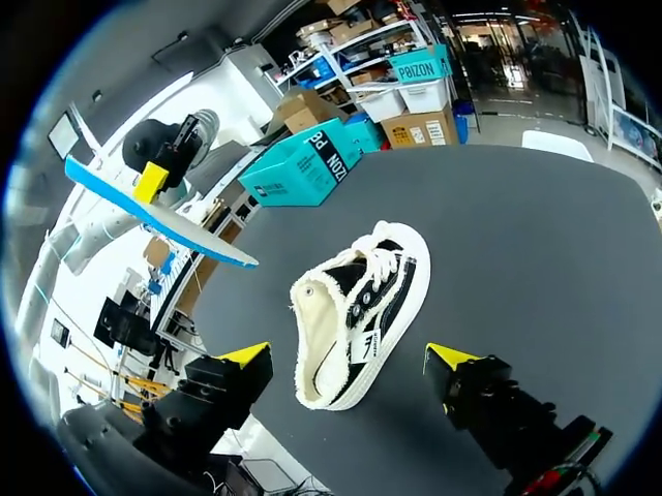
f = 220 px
Q1. How far back is pixel 229,122 relative to pixel 306,97, as seen by the camera?
[A] 0.71 meters [B] 1.26 meters [C] 2.23 meters
A1. [A] 0.71 meters

Q2. How much distance separates the camera from pixel 407,124?
[A] 3.46 meters [B] 1.31 meters [C] 5.61 meters [D] 2.13 meters
A2. [B] 1.31 meters

Q3. Estimate depth: pixel 253,106.
[A] 5.32 meters [B] 1.22 meters [C] 11.12 meters [D] 2.54 meters
A3. [D] 2.54 meters

Q4. Find the distance between pixel 414,189 and the camera.
[A] 0.22 meters [B] 0.40 meters
A4. [B] 0.40 meters

Q5. what depth is pixel 353,393 at
[A] 0.21 meters [B] 0.40 meters
A5. [A] 0.21 meters

Q6. Estimate the camera's range to pixel 383,250.
[A] 0.13 meters [B] 0.07 meters [C] 0.24 meters [D] 0.45 meters
A6. [C] 0.24 meters

